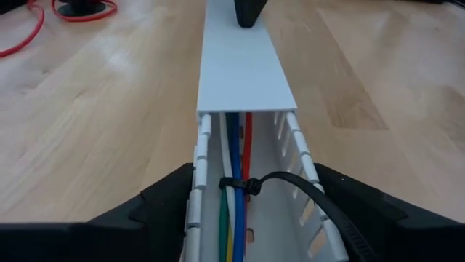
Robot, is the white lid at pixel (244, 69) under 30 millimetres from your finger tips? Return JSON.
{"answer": false}
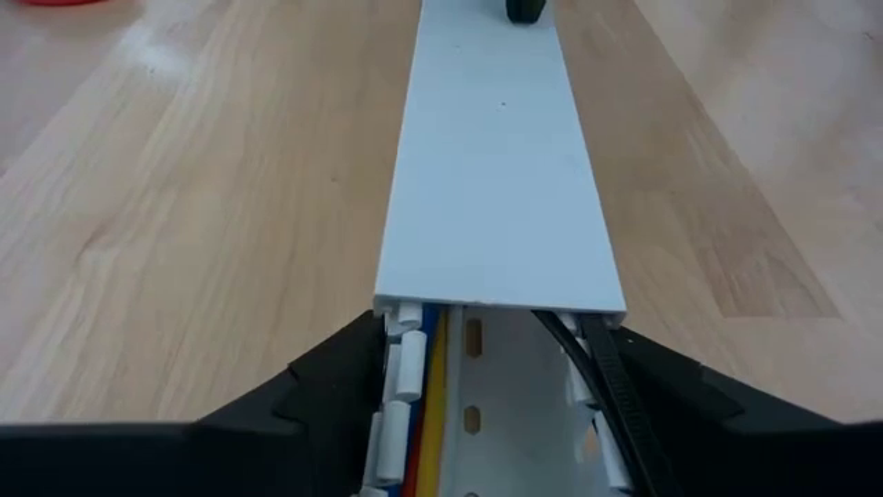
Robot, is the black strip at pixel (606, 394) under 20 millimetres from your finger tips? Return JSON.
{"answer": false}
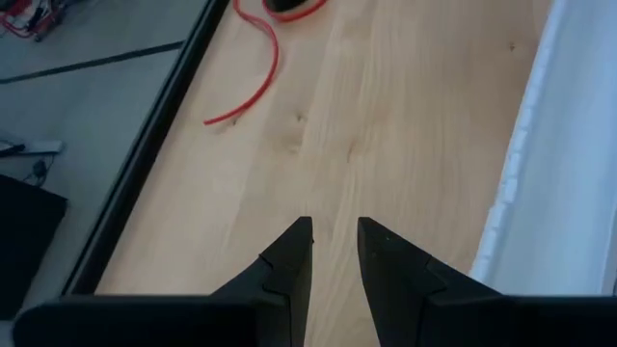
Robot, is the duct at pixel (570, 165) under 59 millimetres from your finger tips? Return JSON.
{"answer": false}
